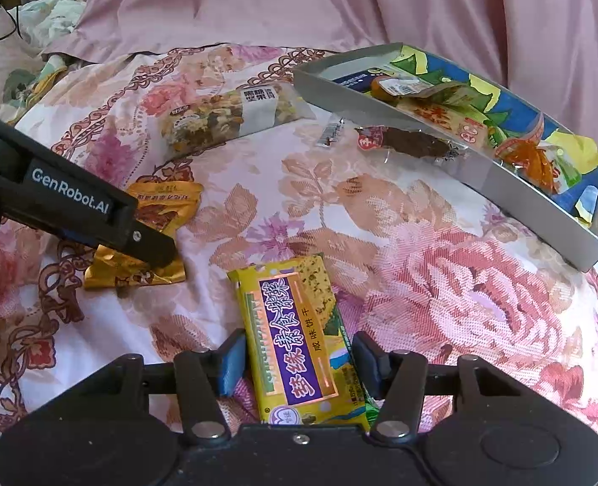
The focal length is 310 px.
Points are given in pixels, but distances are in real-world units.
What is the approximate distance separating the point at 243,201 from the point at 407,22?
1.503 feet

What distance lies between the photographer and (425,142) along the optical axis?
0.225 metres

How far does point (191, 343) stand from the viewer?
0.149 meters

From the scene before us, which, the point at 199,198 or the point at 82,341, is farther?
the point at 199,198

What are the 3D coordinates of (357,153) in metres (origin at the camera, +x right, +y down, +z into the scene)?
(0.049, -0.077, 0.259)

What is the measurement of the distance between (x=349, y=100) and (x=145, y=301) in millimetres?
247

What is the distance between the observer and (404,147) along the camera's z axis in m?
0.232

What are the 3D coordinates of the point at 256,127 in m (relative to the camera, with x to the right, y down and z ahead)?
(-0.039, -0.106, 0.274)

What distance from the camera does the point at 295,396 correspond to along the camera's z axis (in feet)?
0.372

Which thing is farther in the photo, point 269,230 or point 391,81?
point 391,81

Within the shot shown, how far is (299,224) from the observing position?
212 mm

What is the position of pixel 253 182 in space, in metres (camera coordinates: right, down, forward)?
(-0.035, -0.047, 0.237)

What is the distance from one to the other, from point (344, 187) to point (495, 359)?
16.1cm

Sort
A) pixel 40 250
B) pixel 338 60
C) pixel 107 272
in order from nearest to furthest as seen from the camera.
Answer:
pixel 107 272 < pixel 40 250 < pixel 338 60

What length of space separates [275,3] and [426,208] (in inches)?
19.75

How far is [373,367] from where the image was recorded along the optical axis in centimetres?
9.8

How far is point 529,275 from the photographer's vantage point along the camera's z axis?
187 millimetres

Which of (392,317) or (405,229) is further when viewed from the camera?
(405,229)

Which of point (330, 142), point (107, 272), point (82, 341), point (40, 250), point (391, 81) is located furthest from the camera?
point (391, 81)

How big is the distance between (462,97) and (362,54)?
0.165 metres

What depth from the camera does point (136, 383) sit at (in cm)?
6.8

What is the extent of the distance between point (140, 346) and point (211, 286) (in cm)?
5.5

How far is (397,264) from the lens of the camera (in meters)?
0.193
